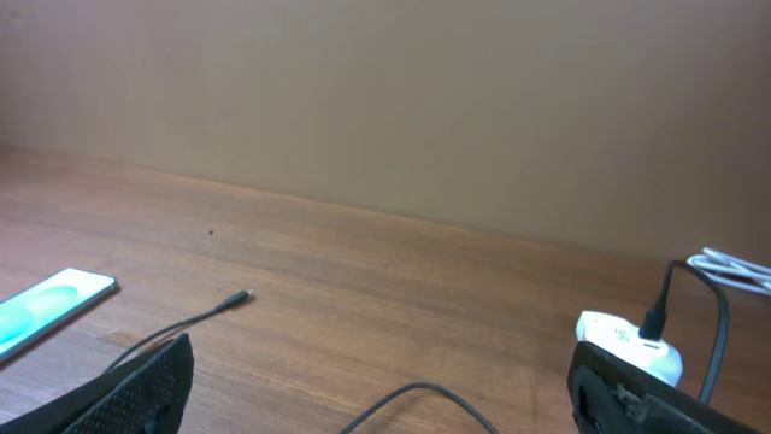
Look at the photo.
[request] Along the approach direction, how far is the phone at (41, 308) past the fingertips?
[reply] 0.224 meters.
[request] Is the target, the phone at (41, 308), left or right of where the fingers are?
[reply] Left.
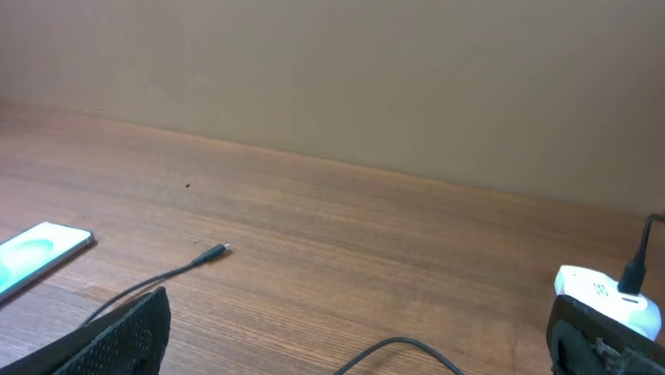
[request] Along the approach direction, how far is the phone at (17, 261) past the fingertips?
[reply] 0.226 meters.
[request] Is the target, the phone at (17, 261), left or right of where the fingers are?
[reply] Left.
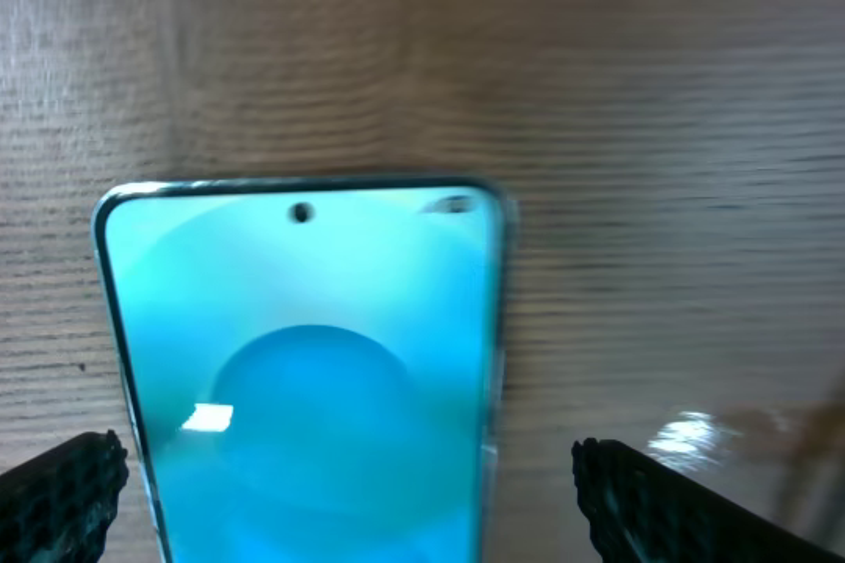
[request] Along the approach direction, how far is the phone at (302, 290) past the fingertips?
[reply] 0.013 meters.
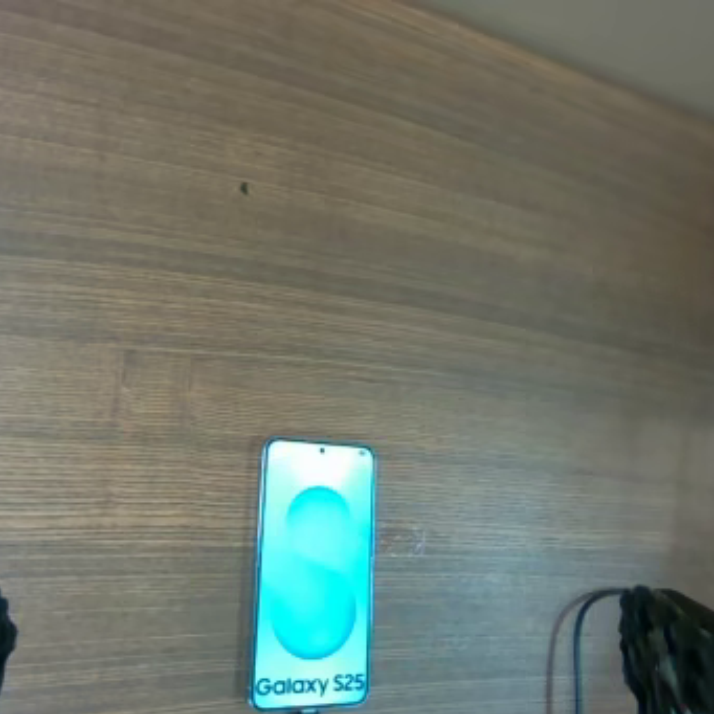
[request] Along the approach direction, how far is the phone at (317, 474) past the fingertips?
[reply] 0.254 meters.
